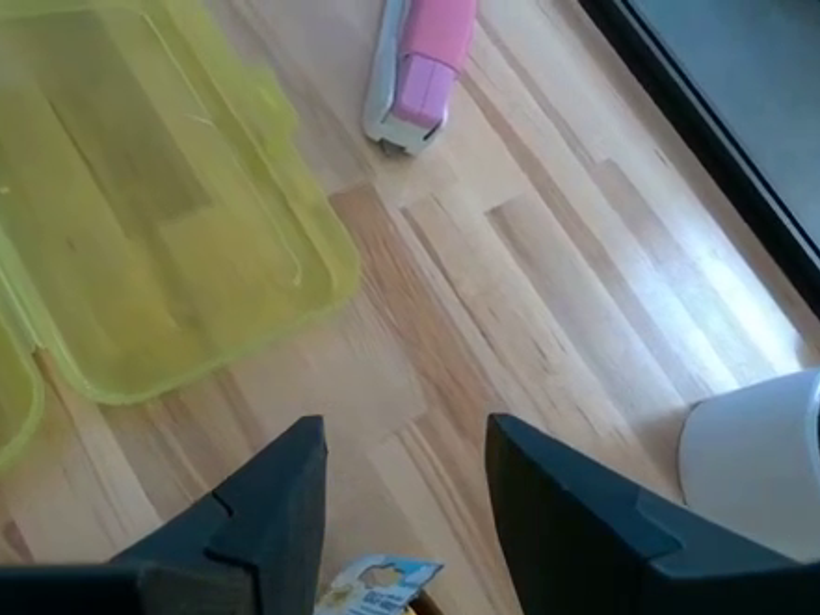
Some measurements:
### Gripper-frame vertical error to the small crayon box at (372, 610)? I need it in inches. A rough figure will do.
4 inches down

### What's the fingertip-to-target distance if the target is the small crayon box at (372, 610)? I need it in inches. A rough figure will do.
5 inches

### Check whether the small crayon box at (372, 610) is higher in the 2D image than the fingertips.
no

